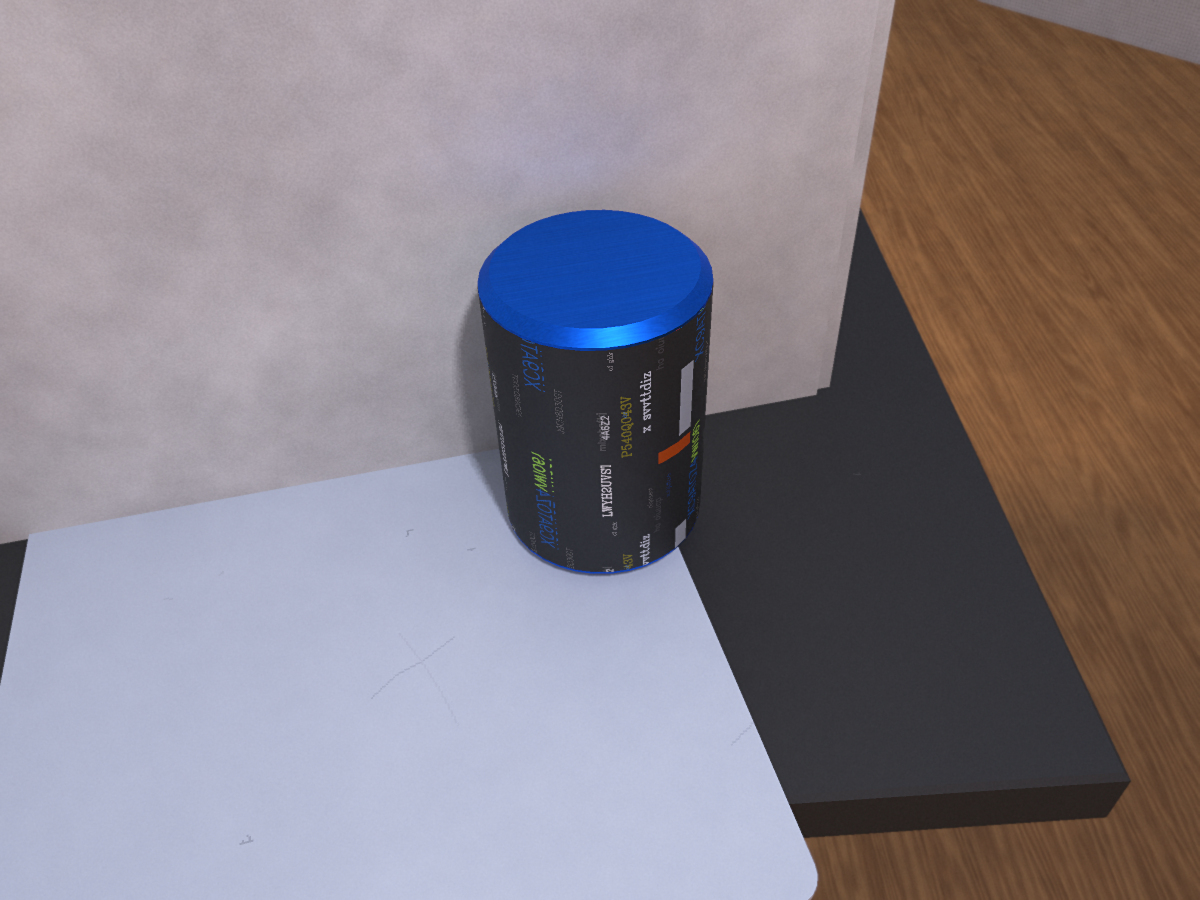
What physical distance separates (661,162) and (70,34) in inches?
7.08

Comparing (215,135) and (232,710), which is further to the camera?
(232,710)

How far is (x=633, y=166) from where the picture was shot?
0.34 meters

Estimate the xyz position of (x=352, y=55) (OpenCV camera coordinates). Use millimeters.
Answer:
(-73, -116, 296)

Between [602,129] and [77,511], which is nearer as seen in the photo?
[602,129]

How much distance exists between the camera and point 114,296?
330 mm

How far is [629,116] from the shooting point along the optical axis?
329mm

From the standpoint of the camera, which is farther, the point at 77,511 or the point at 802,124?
the point at 77,511

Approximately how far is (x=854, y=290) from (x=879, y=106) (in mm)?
2238

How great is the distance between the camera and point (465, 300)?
1.189 ft

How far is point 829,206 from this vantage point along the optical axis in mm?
372

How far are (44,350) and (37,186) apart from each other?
0.06 m

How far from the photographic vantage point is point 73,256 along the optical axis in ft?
1.04

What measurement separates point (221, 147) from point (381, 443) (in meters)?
0.13

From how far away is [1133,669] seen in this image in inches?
51.88

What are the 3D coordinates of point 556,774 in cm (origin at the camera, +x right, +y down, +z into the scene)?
(-1.3, 10.0, 30.9)

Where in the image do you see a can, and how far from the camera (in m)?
[599,385], 0.300 m

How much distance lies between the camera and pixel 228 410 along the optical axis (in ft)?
1.22
